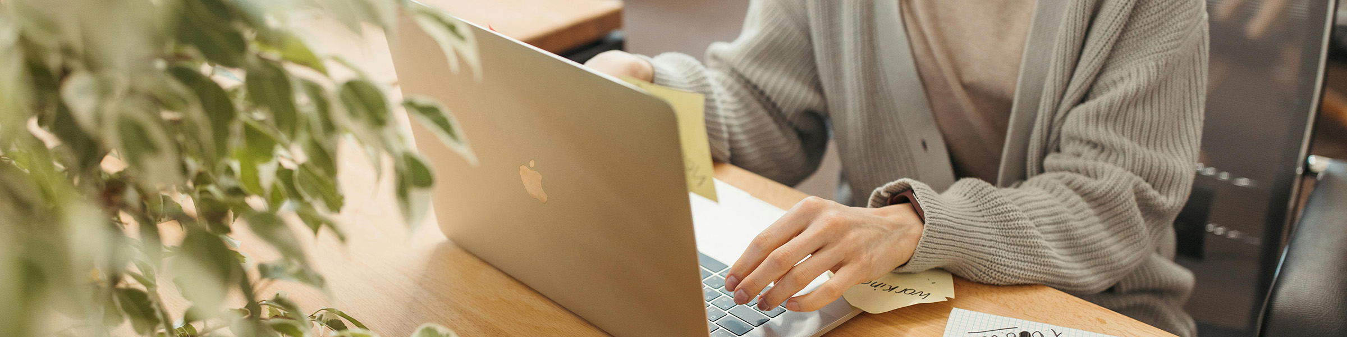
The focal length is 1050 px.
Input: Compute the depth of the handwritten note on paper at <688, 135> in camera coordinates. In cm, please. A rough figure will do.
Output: 72 cm
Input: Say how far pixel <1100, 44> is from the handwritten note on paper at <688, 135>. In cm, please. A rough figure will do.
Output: 35 cm
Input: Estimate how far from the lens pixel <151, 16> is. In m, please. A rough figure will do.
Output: 0.35 m
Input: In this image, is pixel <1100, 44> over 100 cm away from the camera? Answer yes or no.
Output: no
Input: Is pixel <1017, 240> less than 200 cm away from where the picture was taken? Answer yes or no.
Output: yes
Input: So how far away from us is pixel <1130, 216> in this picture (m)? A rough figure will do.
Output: 0.81 m
